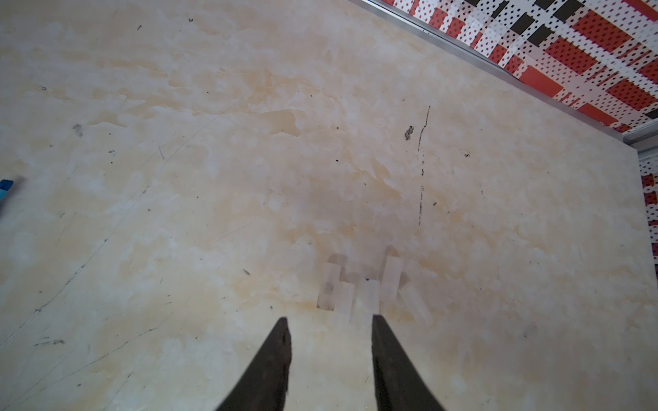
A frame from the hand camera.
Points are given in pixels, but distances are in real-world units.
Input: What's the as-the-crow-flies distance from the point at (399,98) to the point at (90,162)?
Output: About 31.1 cm, straight-line.
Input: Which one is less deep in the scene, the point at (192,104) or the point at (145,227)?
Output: The nearer one is the point at (145,227).
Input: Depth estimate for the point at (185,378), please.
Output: Around 16.8 cm.
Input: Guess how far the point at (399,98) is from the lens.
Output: Its depth is about 28.3 cm.
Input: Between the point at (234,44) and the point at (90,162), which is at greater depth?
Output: The point at (234,44), it's more distant.
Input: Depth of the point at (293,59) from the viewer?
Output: Roughly 26.3 cm.
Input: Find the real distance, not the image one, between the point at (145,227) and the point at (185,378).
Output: They're about 11.2 cm apart.
